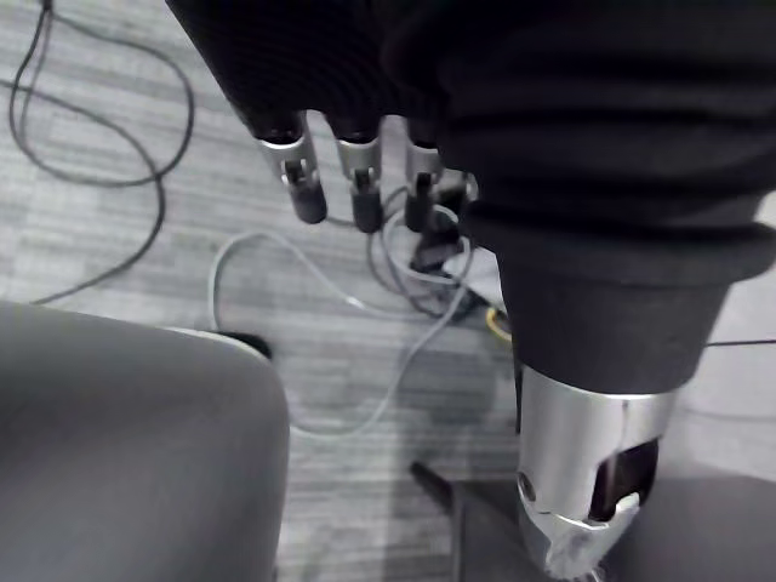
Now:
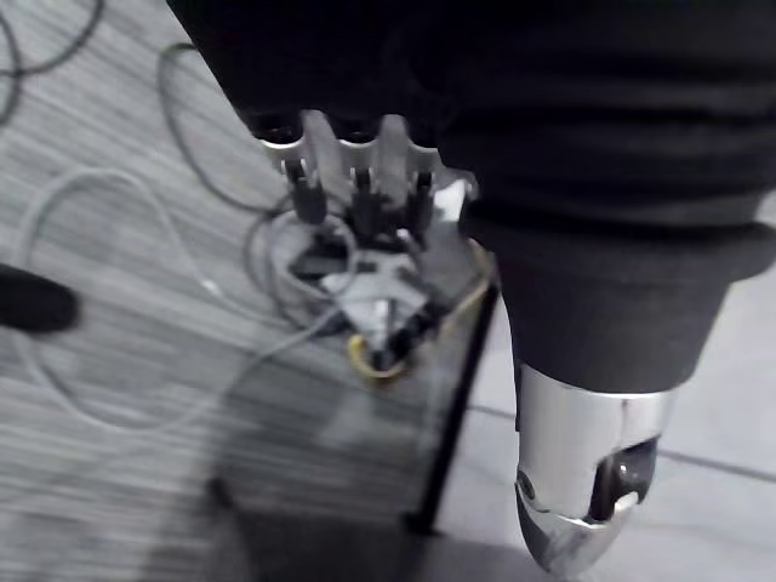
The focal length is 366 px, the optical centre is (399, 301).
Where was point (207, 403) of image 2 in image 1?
[386, 400]
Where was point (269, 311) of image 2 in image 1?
[406, 308]
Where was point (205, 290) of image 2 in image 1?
[351, 306]
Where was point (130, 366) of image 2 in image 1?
[319, 386]
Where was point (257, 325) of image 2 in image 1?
[401, 324]
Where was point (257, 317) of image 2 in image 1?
[399, 317]
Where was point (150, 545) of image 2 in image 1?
[383, 527]
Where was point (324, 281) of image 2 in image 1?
[444, 268]
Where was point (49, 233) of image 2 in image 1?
[226, 296]
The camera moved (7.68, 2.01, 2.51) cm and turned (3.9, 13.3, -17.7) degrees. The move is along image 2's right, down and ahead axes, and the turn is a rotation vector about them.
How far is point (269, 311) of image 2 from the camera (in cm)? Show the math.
Match in image 1: (406, 308)
Lens distortion: small
Without the rotation = (406, 308) rotated by (-3.9, -13.3, 17.7) degrees = (315, 322)
Disparity in x = 315 - 269 = 46 px
Pixels from centre = 315 - 399 = -84 px
Depth = (focal length * move right - pixels from centre * move ahead) / disparity = (366 * 7.68 - (-84) * 2.51) / 46 = (2810.88 - (-210.84)) / 46 = 3021.72 / 46 = 65.7 cm
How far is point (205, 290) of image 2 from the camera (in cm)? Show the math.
Match in image 1: (351, 306)
Lens distortion: small
Without the rotation = (351, 306) rotated by (-3.9, -13.3, 17.7) degrees = (258, 302)
Disparity in x = 258 - 205 = 53 px
Pixels from centre = 258 - 399 = -141 px
Depth = (focal length * move right - pixels from centre * move ahead) / disparity = (366 * 7.68 - (-141) * 2.51) / 53 = (2810.88 - (-353.91)) / 53 = 3164.79 / 53 = 59.7 cm
